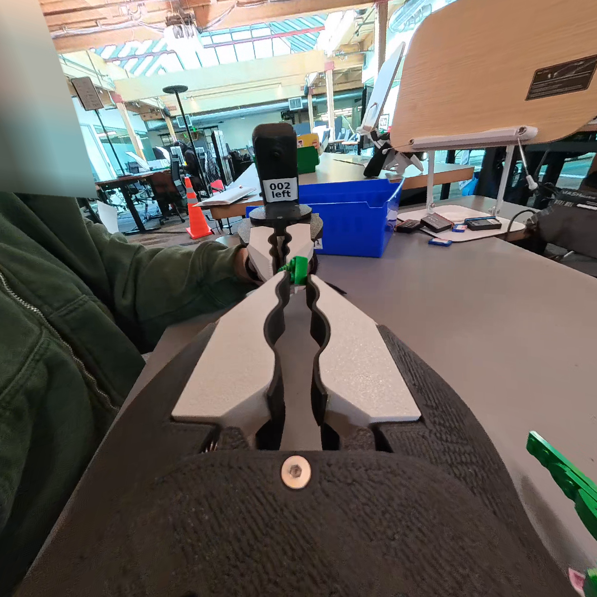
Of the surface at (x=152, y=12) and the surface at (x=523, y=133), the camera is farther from the surface at (x=152, y=12).
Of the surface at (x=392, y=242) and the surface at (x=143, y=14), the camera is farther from the surface at (x=143, y=14).
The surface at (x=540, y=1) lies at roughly 37.2cm from the camera.
